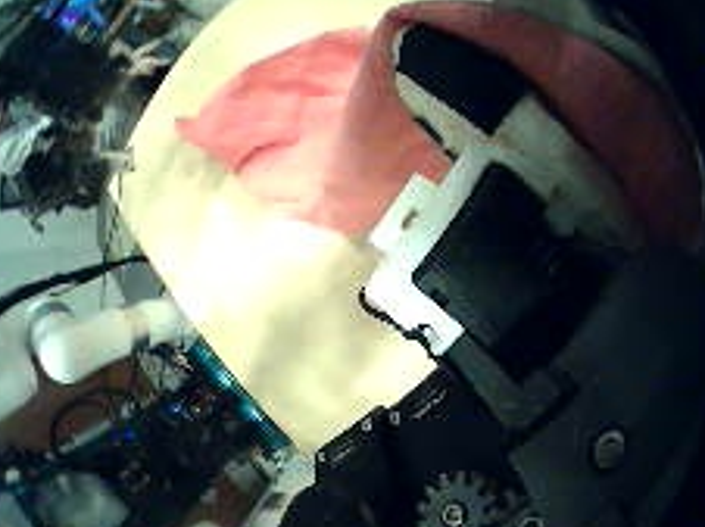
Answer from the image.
The cloth seen at (301, 110) sits 30 cm from the camera.
The range from the camera to pixel (123, 101) is 79 cm.
When pixel (294, 123) and pixel (232, 297) are compared by distance to the camera, the closer is pixel (294, 123).
The picture puts pixel (297, 173) at a depth of 31 cm.
Pixel (198, 291) appears at a camera distance of 37 cm.
